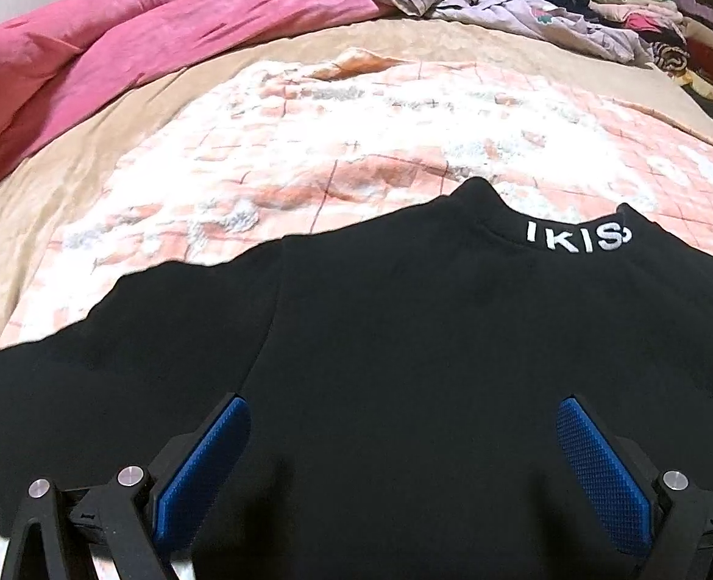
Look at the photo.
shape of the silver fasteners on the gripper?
Round
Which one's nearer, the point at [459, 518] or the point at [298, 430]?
the point at [459, 518]
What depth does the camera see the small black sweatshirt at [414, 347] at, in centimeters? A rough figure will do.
17 cm
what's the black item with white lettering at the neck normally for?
It's worn on the upper body as clothing.
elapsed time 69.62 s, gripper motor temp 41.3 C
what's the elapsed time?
The elapsed time is 69.62 s.
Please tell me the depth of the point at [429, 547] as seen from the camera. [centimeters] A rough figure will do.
12 cm
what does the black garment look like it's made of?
Knit fabric
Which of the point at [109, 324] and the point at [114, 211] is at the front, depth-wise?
the point at [109, 324]
